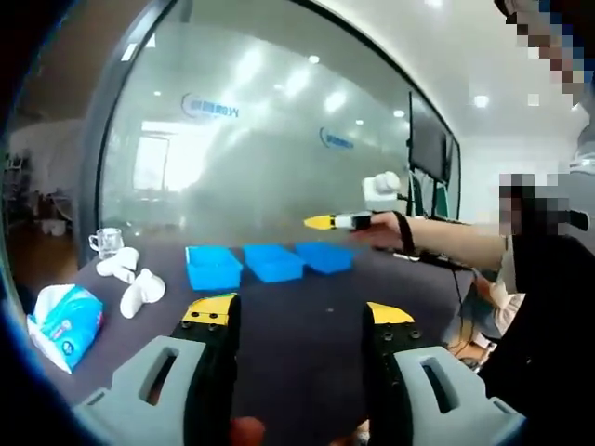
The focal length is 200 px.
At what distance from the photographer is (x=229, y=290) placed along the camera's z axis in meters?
0.376

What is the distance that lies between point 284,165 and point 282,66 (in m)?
0.493

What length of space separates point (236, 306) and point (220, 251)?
442 millimetres

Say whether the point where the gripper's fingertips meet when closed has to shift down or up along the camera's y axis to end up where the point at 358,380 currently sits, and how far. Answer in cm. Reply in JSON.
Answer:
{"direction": "down", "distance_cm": 14.8}

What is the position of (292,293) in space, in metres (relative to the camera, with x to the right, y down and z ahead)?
(-0.024, 0.168, 0.406)

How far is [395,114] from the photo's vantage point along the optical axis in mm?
1280

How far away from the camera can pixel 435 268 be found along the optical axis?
2.024 ft

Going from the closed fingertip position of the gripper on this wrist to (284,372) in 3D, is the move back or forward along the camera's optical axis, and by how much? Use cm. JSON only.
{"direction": "forward", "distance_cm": 5.8}

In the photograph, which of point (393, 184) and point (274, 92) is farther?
point (274, 92)

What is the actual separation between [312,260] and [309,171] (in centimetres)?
46.0

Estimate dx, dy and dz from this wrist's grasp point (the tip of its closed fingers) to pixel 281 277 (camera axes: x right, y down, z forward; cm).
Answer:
(-5.2, 9.8, 33.6)

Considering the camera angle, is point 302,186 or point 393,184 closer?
point 393,184

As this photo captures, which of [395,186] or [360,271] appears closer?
[395,186]

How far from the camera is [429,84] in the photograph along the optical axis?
4.896ft

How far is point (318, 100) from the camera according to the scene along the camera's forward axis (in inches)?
34.14

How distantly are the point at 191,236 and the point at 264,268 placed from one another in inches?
15.06

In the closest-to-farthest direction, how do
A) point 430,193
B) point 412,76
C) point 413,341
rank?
point 413,341 < point 430,193 < point 412,76

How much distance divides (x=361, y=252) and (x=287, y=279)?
1.478 feet

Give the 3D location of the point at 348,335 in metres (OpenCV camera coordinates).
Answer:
(0.070, 0.190, 0.265)

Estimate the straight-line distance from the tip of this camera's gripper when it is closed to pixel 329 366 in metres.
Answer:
0.162

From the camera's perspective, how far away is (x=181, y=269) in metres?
0.425

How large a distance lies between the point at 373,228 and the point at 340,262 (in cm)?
23.2

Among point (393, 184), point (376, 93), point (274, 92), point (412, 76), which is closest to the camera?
point (393, 184)

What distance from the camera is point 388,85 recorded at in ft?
3.957

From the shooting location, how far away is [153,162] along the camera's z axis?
1.701 feet

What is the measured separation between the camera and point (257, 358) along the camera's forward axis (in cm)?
20.0

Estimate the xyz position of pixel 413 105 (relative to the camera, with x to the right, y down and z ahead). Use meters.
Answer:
(0.508, -0.512, 0.707)
